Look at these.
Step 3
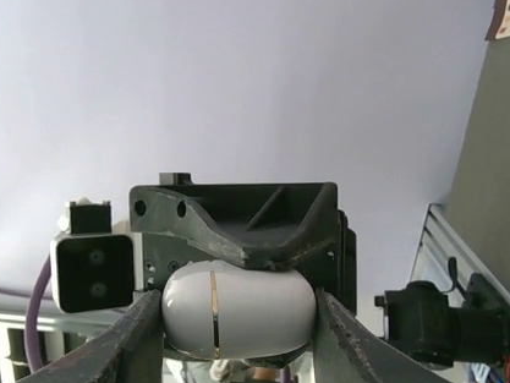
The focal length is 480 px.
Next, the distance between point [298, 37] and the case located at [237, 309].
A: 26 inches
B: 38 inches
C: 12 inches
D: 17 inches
A

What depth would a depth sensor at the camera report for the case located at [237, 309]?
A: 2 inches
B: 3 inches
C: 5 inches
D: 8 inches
C

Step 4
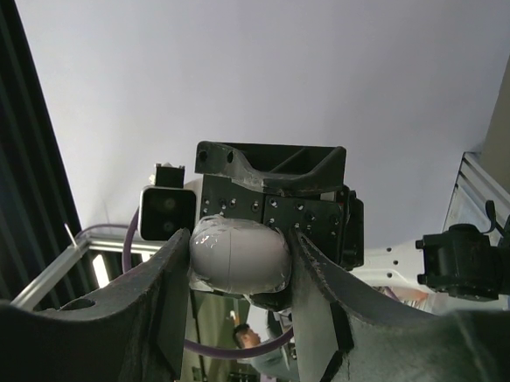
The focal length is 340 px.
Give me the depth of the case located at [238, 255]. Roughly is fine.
5 inches.

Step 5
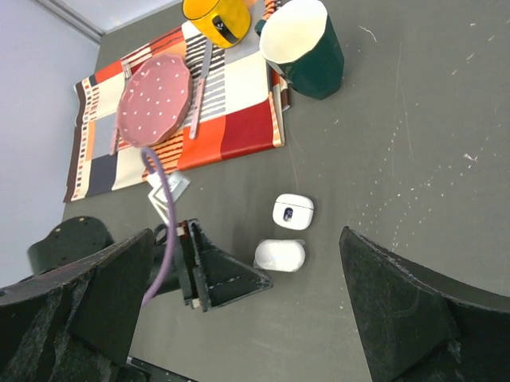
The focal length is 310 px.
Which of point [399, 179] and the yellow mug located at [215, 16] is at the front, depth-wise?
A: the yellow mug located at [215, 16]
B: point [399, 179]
B

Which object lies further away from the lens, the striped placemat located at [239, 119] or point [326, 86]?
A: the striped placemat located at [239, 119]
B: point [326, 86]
A

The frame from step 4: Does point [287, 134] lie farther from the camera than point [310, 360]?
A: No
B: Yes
B

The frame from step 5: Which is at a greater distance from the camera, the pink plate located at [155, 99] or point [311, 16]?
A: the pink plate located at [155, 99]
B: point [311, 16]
A

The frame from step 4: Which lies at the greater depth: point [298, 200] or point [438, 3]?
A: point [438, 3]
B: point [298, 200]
A

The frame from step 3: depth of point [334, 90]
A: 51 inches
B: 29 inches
B

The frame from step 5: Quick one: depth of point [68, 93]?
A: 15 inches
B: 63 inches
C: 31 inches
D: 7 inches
C

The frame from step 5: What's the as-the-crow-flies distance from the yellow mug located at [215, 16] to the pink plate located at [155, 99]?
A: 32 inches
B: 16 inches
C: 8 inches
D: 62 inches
C

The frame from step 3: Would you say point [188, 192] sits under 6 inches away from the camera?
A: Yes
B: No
B

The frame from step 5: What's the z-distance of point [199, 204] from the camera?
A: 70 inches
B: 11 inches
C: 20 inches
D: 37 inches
C

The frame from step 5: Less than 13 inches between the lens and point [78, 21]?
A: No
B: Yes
A

